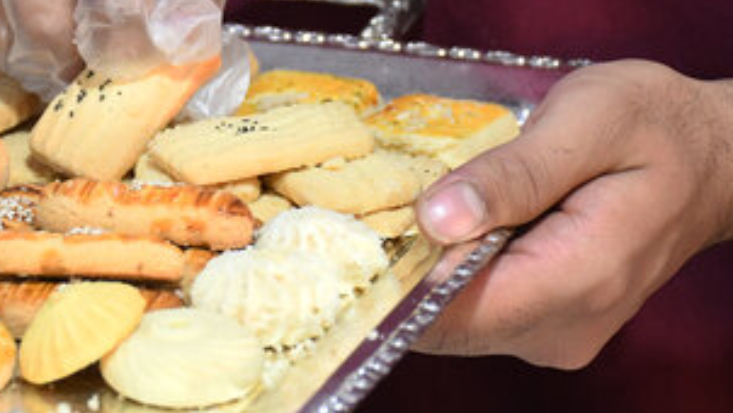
* **the baked sweet with orange glaze seen at column 149, row 212 size along longest axis:** 7cm
* **depth reading for the baked sweet with orange glaze seen at column 149, row 212:** 73cm
